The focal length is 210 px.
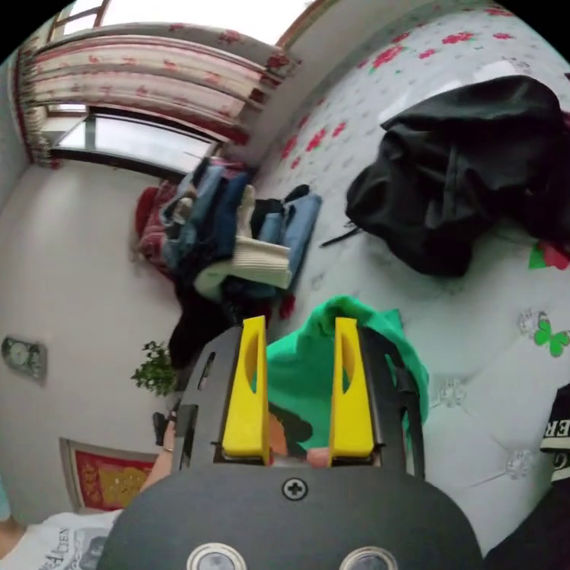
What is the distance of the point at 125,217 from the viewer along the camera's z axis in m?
1.870

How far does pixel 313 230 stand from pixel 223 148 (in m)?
1.761

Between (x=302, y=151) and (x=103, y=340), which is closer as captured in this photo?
(x=302, y=151)

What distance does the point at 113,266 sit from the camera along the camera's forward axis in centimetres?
177.1

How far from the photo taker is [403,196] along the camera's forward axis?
29.6 centimetres

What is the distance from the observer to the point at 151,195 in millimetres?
1724

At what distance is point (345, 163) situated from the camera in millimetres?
710

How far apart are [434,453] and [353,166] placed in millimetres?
787

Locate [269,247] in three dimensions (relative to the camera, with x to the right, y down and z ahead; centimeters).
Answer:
(-4.5, -11.1, 64.3)

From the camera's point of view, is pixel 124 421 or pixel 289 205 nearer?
pixel 289 205

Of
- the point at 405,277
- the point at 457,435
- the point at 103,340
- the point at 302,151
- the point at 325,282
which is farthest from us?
the point at 103,340

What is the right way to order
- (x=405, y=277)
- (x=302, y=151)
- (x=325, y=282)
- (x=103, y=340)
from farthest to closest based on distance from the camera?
(x=103, y=340) > (x=302, y=151) > (x=325, y=282) > (x=405, y=277)

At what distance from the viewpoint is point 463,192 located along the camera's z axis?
0.222 meters

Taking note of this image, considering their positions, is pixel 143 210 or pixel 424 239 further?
pixel 143 210

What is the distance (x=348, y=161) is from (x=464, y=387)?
29.54 inches

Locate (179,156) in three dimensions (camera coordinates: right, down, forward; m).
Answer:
(-0.998, -1.285, 1.798)

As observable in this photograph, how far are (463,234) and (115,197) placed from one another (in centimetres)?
274.2

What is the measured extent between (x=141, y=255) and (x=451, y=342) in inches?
91.51

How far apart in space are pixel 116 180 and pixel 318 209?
2415mm

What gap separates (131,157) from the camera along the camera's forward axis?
4.979ft

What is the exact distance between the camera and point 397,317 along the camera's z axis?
35.0 cm

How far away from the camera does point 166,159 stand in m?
1.727

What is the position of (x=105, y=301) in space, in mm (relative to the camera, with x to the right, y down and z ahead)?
(-1746, 81, 1682)
